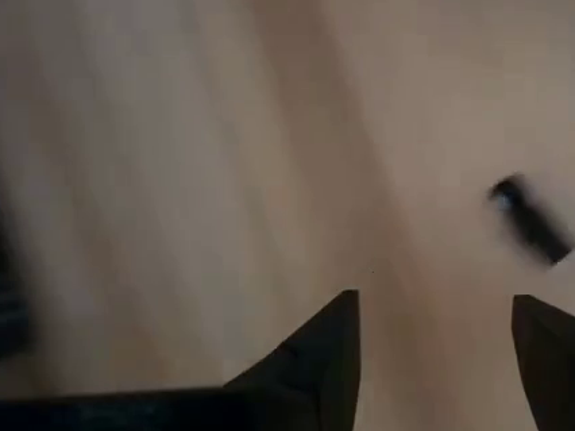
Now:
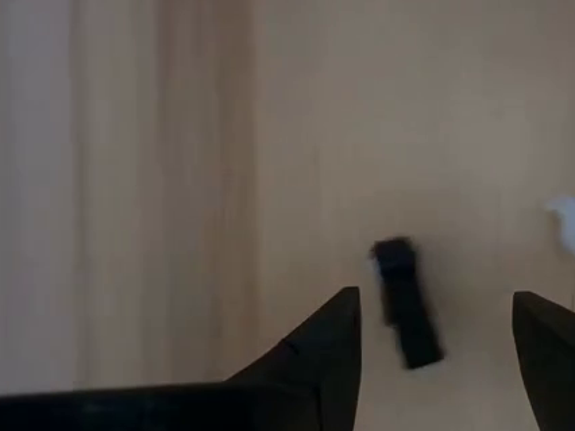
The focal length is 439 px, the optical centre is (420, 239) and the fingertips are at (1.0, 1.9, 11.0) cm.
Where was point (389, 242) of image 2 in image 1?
[502, 182]
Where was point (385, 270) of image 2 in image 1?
[512, 200]
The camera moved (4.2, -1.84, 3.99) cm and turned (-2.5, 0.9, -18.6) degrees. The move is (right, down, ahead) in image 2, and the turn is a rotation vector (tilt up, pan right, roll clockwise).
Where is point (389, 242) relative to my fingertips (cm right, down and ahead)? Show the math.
Match in image 1: (502, 182)
Lens distortion: small
With the camera's turn undone = (502, 182) rotated by (2.5, -0.9, 18.6) degrees = (512, 191)
Shift in x = 512 - 389 = 123 px
Pixels from centre = 512 - 420 = 92 px
Depth = (focal length · move right - pixels from centre · move ahead) / shift = (439 · 4.2 - 92 · 3.99) / 123 = (1843.8 - 367.08) / 123 = 1476.72 / 123 = 12.0 cm
Right of the camera = (x - centre x) · depth / focal length = (389 - 420) · 12.0 / 439 = -0.8 cm
Down from the camera = (y - centre y) · depth / focal length = (242 - 239) · 12.0 / 439 = 0.1 cm
Offset = (right, down, depth) - fingertips = (-0.8, 0.1, 12.0) - (1.0, 1.9, 11.0) = (-1.8, -1.8, 1.0) cm
Would closing now pinch that exact spot? no
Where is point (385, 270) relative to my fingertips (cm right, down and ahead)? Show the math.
Match in image 1: (512, 200)
Lens distortion: small
With the camera's turn undone = (512, 200) rotated by (2.5, -0.9, 18.6) degrees = (516, 211)
Shift in x = 516 - 385 = 131 px
Pixels from centre = 516 - 420 = 96 px
Depth = (focal length · move right - pixels from centre · move ahead) / shift = (439 · 4.2 - 96 · 3.99) / 131 = (1843.8 - 383.04) / 131 = 1460.76 / 131 = 11.2 cm
Right of the camera = (x - centre x) · depth / focal length = (385 - 420) · 11.2 / 439 = -0.9 cm
Down from the camera = (y - centre y) · depth / focal length = (270 - 239) · 11.2 / 439 = 0.8 cm
Offset = (right, down, depth) - fingertips = (-0.9, 0.8, 11.2) - (1.0, 1.9, 11.0) = (-1.9, -1.1, 0.2) cm
Would closing now pinch that exact spot? maybe
